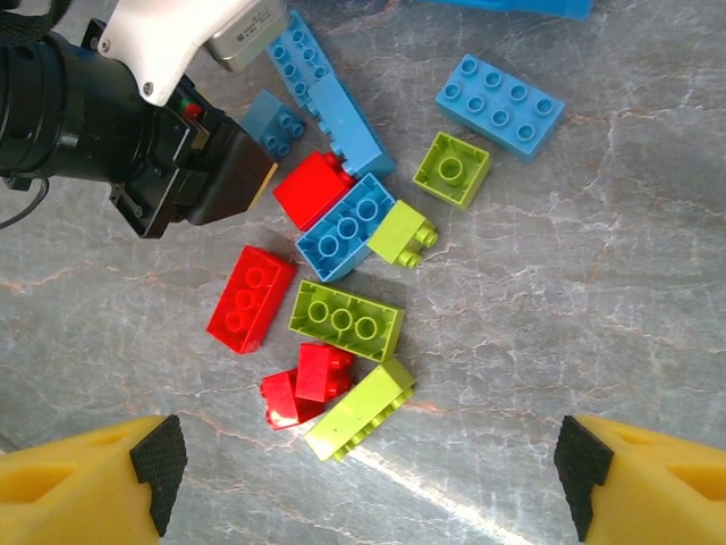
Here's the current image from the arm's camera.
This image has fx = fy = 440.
Cropping away the upper part of the picture bit by bit, which of the longer lime brick seen at (352, 323) or the light blue lego seen at (492, 102) is the last to remain? the longer lime brick
If your eyes travel down the frame, which of the light blue lego seen at (492, 102) or the lime green brick seen at (383, 391) is the final one they meet? the lime green brick
If you scanned the image starting at its left edge, which would you reach last, the lime green brick seen at (383, 391) or the light blue lego seen at (492, 102)? the light blue lego
To have a horizontal scan of the image reach the longer lime brick seen at (352, 323) only after the light blue lego seen at (492, 102), should it begin at the right or left edge? right
